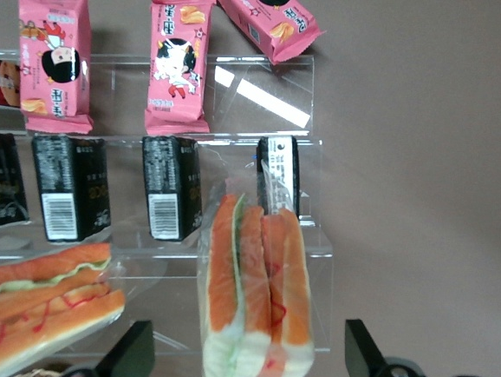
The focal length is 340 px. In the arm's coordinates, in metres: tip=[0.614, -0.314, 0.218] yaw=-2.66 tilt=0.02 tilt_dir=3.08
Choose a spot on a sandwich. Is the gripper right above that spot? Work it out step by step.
Sandwich: pixel (252, 304)
Going straight down, the gripper lands at: (252, 323)
Offset right in the picture ≈ 0.002 m
Offset up in the picture ≈ 0.017 m
Picture right, in the arm's axes = (cos(yaw), sin(yaw)) = (cos(-2.66), sin(-2.66)) = (-0.886, -0.463)
Picture up, in the arm's axes = (-sin(yaw), cos(yaw)) = (0.463, -0.886)
Move = offset right × picture right + offset up × picture up = 0.002 × (-0.886, -0.463) + 0.017 × (0.463, -0.886) = (0.006, -0.016) m
New position = tip + move = (0.614, -0.314) + (0.006, -0.016) = (0.620, -0.330) m
Distance to move = √(0.006² + (-0.016)²) = 0.017 m
Lined up (within 0.02 m)? 0.017 < 0.02, so yes
